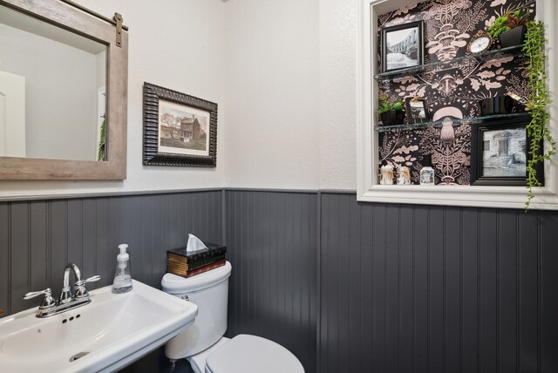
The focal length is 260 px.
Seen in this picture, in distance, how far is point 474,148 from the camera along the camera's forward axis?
3.56 ft

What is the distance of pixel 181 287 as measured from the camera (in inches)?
52.5

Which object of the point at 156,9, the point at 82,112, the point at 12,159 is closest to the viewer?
the point at 12,159

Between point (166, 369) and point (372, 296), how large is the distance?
117cm

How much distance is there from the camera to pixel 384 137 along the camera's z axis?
1.33 m

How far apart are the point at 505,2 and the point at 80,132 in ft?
6.08

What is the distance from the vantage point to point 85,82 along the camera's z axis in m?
1.18

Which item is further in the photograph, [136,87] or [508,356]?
[136,87]

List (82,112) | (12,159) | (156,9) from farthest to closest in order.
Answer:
1. (156,9)
2. (82,112)
3. (12,159)

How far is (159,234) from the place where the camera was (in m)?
1.47

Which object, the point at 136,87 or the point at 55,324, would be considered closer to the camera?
the point at 55,324

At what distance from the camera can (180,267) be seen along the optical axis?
4.65 ft

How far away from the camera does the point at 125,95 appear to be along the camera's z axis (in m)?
1.28

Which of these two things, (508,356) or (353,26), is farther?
(353,26)

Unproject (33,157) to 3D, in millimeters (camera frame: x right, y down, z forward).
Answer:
(-954, -114, 1029)

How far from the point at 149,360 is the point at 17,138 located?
3.87 ft

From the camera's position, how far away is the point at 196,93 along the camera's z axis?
1.67m

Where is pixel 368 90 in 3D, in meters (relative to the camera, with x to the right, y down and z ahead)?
(0.42, -0.45, 1.24)

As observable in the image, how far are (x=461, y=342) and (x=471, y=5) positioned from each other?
1402mm

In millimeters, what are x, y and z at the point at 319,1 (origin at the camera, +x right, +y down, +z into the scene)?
(216, -989, 1413)

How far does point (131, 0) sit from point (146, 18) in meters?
0.09

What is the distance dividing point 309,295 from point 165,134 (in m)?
1.22

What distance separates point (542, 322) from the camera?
0.94 meters
